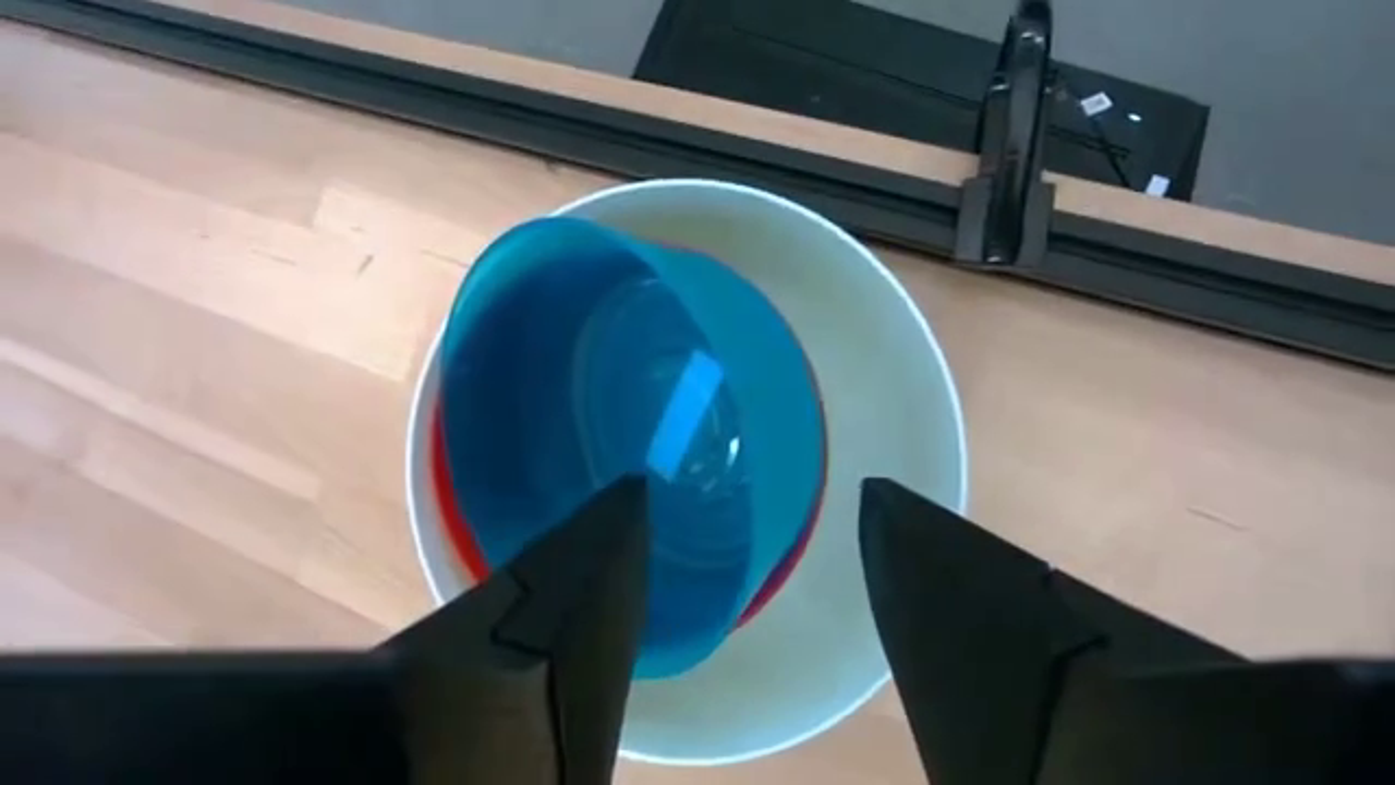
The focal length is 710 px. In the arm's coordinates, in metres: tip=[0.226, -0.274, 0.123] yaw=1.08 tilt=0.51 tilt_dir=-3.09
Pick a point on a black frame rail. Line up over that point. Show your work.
Black frame rail: at (1319, 312)
Where the gripper would land: (835, 473)
Gap right in the picture ≈ 0.132 m
Gap up in the picture ≈ 0.047 m
Picture right, in the arm's axes = (cos(yaw), sin(yaw)) = (cos(1.08), sin(1.08)) = (0.471, 0.882)
Picture up, in the arm's axes = (-sin(yaw), cos(yaw)) = (-0.882, 0.471)
Move = gap right * picture right + gap up * picture up = 0.132 * (0.471, 0.882) + 0.047 * (-0.882, 0.471) = (0.021, 0.139) m
Target = tip + move = (0.226, -0.274) + (0.021, 0.139) = (0.247, -0.135) m
Distance to move = sqrt(0.021^2 + 0.139^2) = 0.141 m
Lined up to begin with (within 0.02 m)? 0.141 >= 0.02, so no
